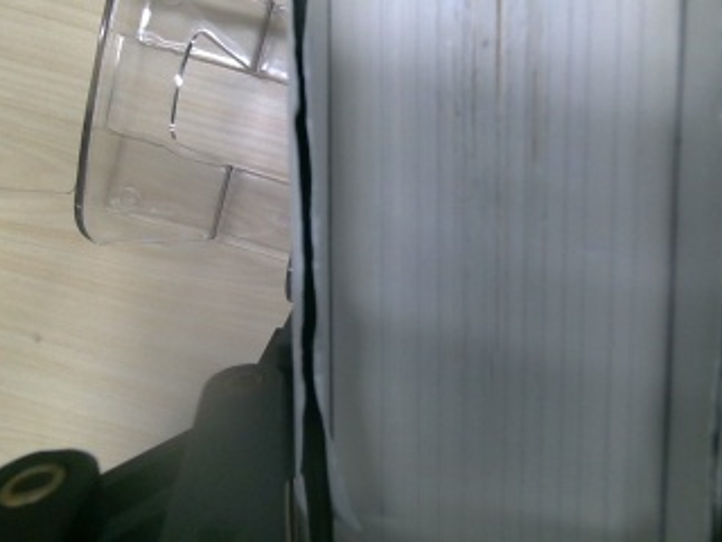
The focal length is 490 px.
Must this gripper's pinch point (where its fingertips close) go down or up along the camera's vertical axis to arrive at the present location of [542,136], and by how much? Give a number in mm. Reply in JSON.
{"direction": "up", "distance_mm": 23}

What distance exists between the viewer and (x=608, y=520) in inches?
2.39

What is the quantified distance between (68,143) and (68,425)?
0.18m

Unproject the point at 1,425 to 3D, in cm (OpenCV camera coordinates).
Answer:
(-23.8, 10.3, 34.6)

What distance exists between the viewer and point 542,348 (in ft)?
0.20

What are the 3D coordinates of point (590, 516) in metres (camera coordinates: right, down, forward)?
(0.030, 0.032, 0.061)

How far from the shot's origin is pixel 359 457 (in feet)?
0.22

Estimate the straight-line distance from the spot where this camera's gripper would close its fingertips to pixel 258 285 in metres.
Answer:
0.21

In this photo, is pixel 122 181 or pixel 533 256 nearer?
pixel 533 256

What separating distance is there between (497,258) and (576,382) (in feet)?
0.06

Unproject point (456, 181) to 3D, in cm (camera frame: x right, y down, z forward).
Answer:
(1.2, -1.1, 6.0)

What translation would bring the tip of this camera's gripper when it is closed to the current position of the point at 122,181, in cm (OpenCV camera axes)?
(-16.4, -6.1, 20.2)

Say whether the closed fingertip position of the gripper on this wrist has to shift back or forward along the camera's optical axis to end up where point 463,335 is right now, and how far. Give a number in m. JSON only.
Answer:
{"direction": "back", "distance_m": 0.049}

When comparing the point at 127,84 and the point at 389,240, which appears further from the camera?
the point at 127,84

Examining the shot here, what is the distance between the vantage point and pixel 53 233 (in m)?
0.33

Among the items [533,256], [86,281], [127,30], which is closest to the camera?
[533,256]

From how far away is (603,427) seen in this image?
0.06 meters

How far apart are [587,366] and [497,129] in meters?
0.03

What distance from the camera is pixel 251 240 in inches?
12.01

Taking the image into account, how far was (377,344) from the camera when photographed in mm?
64

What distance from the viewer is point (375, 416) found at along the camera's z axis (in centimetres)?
6.6

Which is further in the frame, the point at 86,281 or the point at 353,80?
the point at 86,281

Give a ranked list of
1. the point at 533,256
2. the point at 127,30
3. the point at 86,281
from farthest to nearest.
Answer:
the point at 86,281 > the point at 127,30 > the point at 533,256

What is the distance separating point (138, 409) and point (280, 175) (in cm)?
17.8

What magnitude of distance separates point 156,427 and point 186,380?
0.127 ft

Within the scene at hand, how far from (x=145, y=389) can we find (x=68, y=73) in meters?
0.20

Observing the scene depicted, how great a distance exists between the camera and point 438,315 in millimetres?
63
